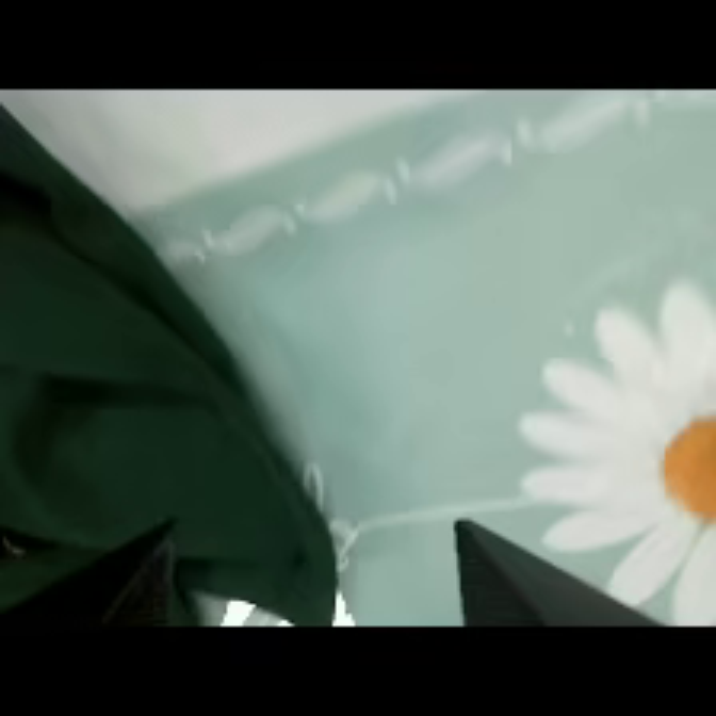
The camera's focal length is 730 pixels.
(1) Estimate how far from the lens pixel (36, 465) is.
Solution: 28.0 cm.
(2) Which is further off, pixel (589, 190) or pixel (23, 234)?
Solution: Pixel (23, 234).
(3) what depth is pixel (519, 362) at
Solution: 22.9 cm.
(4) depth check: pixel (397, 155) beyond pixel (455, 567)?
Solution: No.
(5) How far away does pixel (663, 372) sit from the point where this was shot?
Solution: 21.4 cm.
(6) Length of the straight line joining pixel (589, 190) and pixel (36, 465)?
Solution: 21.4 cm.
